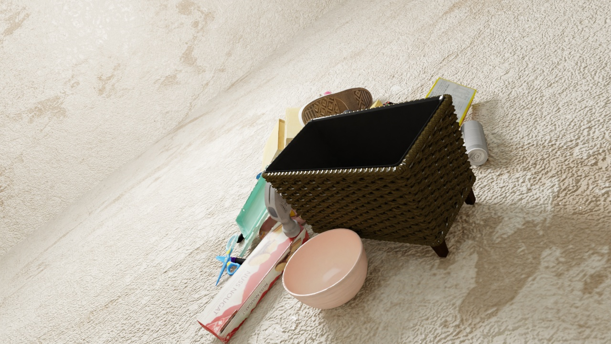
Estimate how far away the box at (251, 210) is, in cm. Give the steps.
Edges: (259, 174), (236, 256)
Physical size parallel to the image plane ≈ 19.5 cm
Size in the image = sqrt((259 - 236)^2 + (256 - 174)^2) = 85 px
Focal length ≈ 440 px
Distance = focal length * physical size / size in the image = 440 * 19.5 / 85 = 100.9 cm
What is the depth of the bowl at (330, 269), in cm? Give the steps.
Edges: (284, 269), (367, 268)
Physical size parallel to the image plane ≈ 14.2 cm
Size in the image = sqrt((367 - 284)^2 + (269 - 268)^2) = 83 px
Distance = focal length * physical size / size in the image = 440 * 14.2 / 83 = 75.3 cm
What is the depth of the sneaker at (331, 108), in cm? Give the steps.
Edges: (299, 113), (371, 95)
Physical size parallel to the image plane ≈ 21.9 cm
Size in the image = sqrt((371 - 299)^2 + (113 - 95)^2) = 74 px
Distance = focal length * physical size / size in the image = 440 * 21.9 / 74 = 130.2 cm
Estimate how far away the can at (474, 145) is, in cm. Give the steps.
Edges: (469, 120), (481, 164)
Physical size parallel to the image plane ≈ 8.9 cm
Size in the image = sqrt((481 - 469)^2 + (164 - 120)^2) = 46 px
Distance = focal length * physical size / size in the image = 440 * 8.9 / 46 = 85.1 cm
